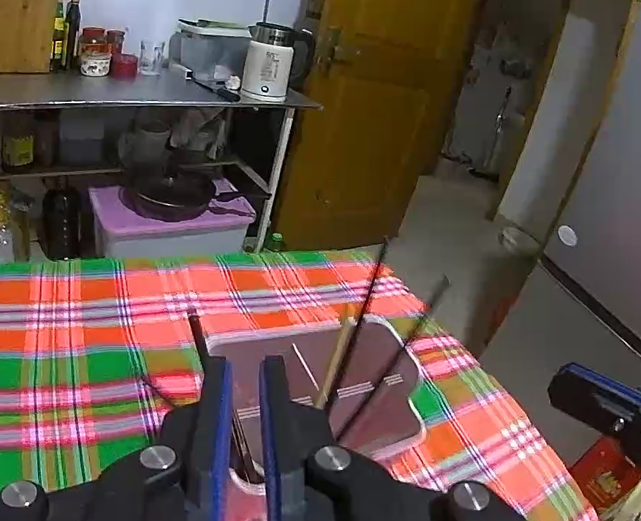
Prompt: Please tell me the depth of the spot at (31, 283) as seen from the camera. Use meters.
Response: The spot at (31, 283) has a depth from the camera of 0.45 meters.

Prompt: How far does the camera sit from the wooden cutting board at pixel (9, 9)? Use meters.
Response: From where the picture was taken, the wooden cutting board at pixel (9, 9) is about 0.99 meters away.

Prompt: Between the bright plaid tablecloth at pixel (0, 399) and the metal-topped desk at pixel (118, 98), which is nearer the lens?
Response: Of the metal-topped desk at pixel (118, 98) and the bright plaid tablecloth at pixel (0, 399), the camera is closer to the bright plaid tablecloth.

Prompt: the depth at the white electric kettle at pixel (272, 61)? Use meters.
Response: The white electric kettle at pixel (272, 61) has a depth from the camera of 1.25 meters.

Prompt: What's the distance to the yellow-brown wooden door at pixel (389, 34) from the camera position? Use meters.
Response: The yellow-brown wooden door at pixel (389, 34) lies at roughly 1.58 meters from the camera.

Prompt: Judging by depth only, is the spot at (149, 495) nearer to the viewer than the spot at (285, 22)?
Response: yes

